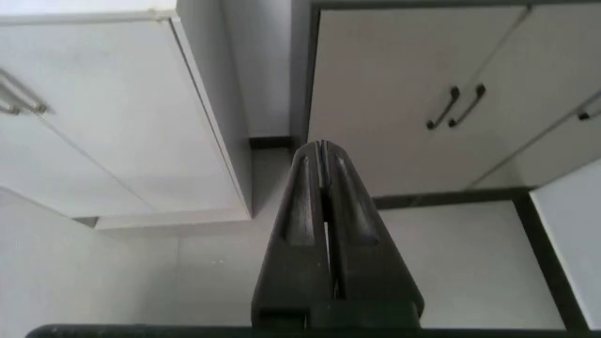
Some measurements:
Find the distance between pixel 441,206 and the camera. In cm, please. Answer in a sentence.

Measured from the camera, pixel 441,206 is 117.5 centimeters away.

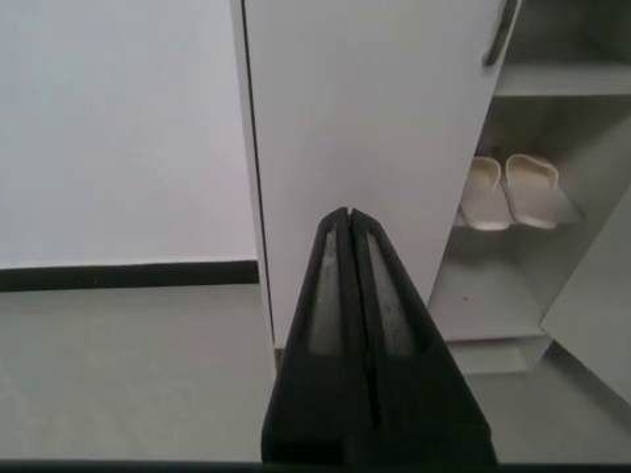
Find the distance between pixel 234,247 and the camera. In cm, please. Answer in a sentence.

Measured from the camera, pixel 234,247 is 95.3 centimeters away.

